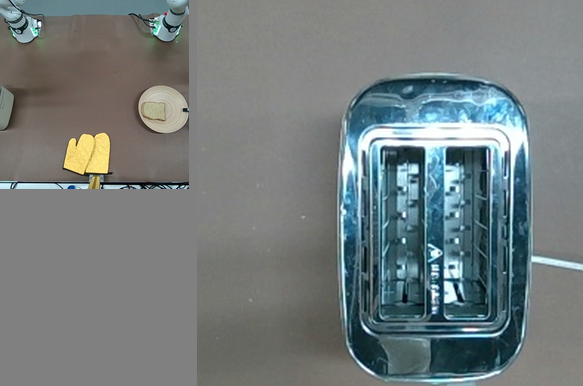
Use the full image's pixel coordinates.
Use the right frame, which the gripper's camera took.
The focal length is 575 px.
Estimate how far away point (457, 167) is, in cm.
53.0
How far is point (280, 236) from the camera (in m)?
0.631
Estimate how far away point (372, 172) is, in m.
0.454
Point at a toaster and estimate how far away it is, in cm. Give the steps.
Pixel: (433, 233)
Edge pixels: (432, 75), (437, 381)
Span in the image = sqrt((437 - 432)^2 + (381 - 75)^2) = 306 px
Physical span: about 24.5 cm
Depth = focal length * physical span / span in the image = 575 * 24.5 / 306 = 46.0 cm
